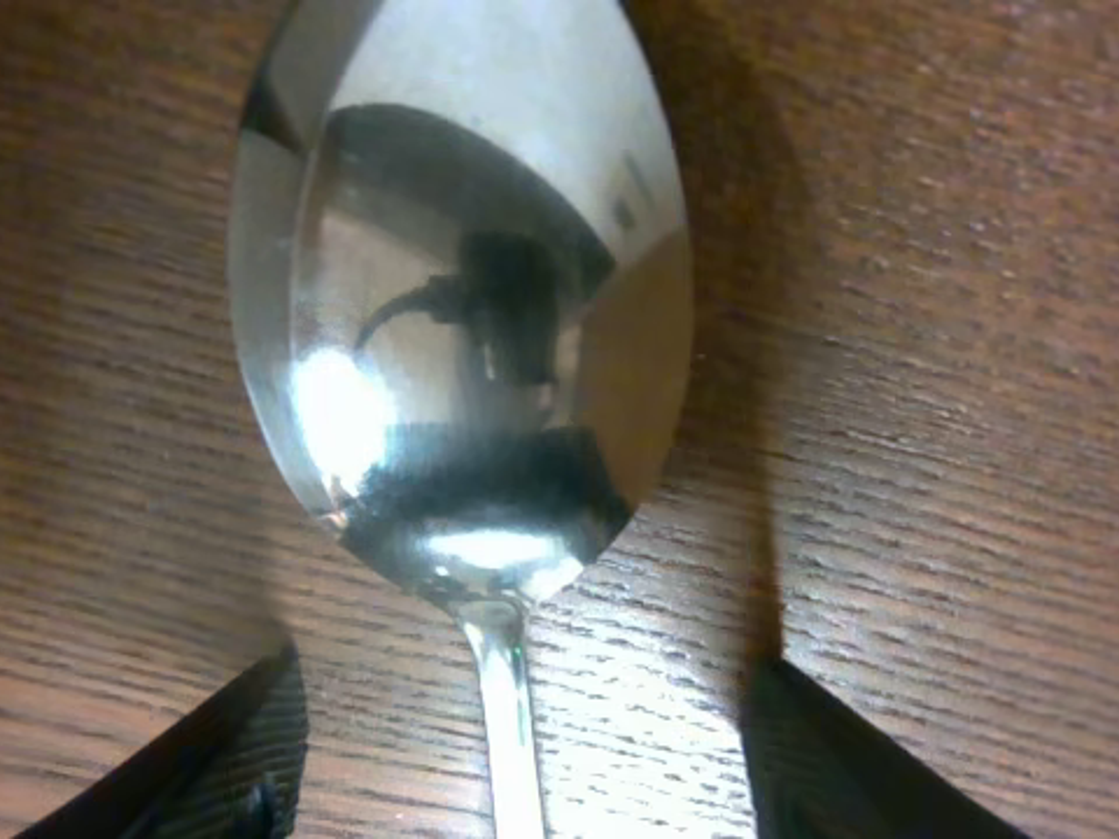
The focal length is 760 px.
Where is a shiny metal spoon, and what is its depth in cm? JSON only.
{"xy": [458, 248], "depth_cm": 6.6}
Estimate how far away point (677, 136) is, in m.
0.07
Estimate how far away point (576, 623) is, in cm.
9.3
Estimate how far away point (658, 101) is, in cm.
6.7
